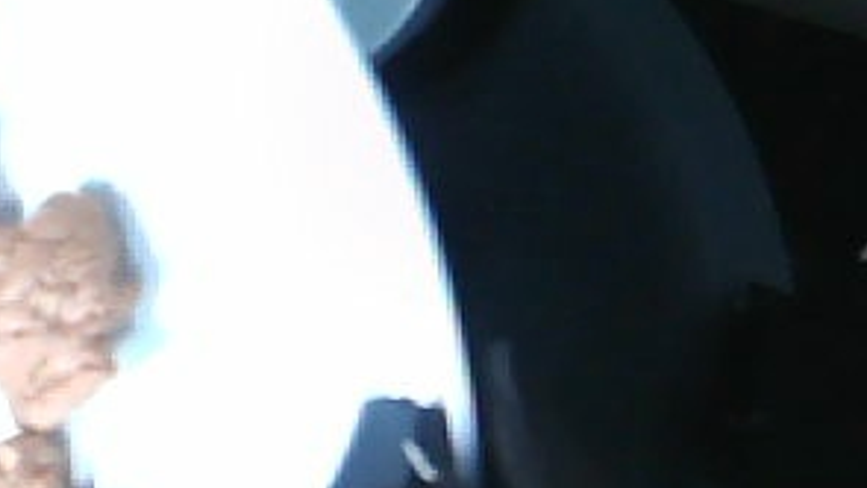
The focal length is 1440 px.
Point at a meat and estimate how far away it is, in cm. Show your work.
Pixel: (51, 304)
Endpoints: (16, 228), (96, 389)
Size in pixels = √((96 - 16)² + (389 - 228)²) = 180 px
Actual size ≈ 1.8 cm
Distance from the camera = focal length × actual size / size in pixels = 1440 × 1.8 / 180 = 14.4 cm
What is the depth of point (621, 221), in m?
0.165
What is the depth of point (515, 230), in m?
0.170
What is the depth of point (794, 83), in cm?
15.7
